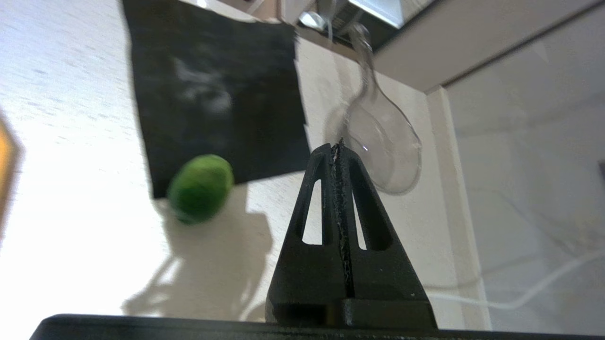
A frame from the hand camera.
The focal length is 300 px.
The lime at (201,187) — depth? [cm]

30.1 centimetres

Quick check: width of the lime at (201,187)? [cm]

7.7 centimetres

